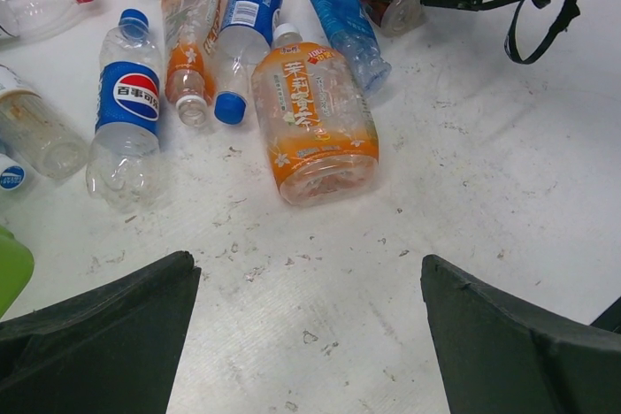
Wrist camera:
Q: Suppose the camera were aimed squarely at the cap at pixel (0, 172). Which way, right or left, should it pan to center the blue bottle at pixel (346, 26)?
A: right
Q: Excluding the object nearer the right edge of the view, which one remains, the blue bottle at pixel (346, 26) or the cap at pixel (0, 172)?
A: the cap
